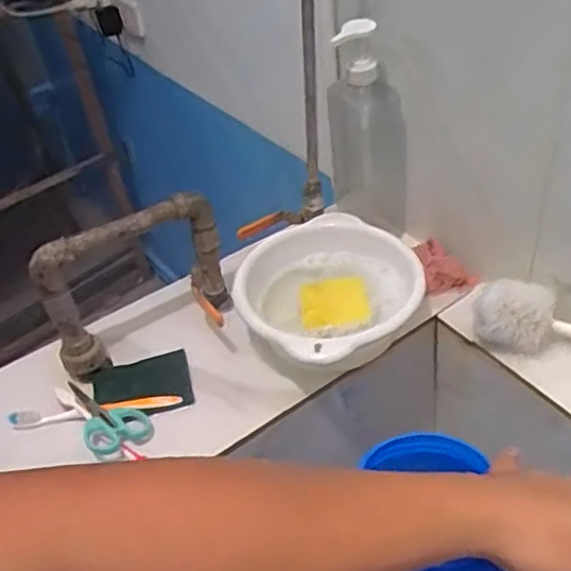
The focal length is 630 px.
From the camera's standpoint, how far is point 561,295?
0.649 metres

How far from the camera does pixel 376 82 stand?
2.448 feet

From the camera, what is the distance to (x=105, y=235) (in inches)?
25.52

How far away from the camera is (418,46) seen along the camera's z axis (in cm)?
70.5

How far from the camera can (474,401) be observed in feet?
2.350

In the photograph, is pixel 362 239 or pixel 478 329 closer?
pixel 478 329

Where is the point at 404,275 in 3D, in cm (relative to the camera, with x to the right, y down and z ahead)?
(14.0, -1.2, 72.3)

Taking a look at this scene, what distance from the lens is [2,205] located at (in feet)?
5.971

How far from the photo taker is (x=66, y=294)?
629 mm

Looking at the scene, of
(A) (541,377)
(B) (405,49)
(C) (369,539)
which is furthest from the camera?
(B) (405,49)

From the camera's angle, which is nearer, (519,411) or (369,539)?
(369,539)

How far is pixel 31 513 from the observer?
0.917 feet

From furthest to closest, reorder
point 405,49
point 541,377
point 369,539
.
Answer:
point 405,49
point 541,377
point 369,539

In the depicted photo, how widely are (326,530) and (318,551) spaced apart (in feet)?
0.036

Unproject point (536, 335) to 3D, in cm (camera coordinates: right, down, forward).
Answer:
(26.3, 5.3, 64.0)

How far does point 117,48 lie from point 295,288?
1.031m

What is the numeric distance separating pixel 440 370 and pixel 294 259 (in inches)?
8.92

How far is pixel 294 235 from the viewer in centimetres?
76.7

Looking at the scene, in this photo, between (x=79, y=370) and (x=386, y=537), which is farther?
(x=79, y=370)

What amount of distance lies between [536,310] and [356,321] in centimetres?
19.1

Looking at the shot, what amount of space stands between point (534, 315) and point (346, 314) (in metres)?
0.200

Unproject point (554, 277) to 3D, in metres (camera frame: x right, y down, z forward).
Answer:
(0.288, -0.009, 0.654)

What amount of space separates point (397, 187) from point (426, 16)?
0.217 meters
